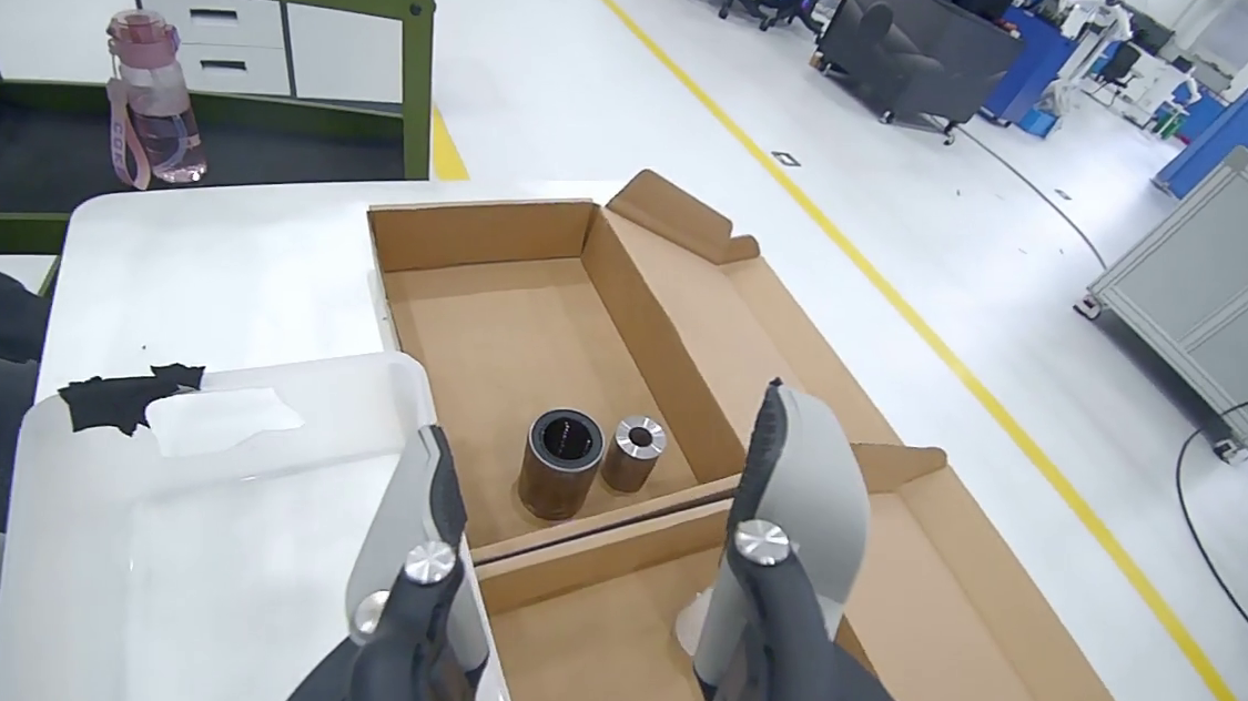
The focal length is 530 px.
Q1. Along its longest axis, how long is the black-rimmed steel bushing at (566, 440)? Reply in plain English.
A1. around 8.1 cm

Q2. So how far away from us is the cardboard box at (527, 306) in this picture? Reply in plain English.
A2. It's 50.4 cm away.

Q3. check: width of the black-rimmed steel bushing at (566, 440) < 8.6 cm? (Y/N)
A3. Y

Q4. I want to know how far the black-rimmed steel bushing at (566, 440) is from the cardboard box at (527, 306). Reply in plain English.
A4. Approximately 19.0 cm.

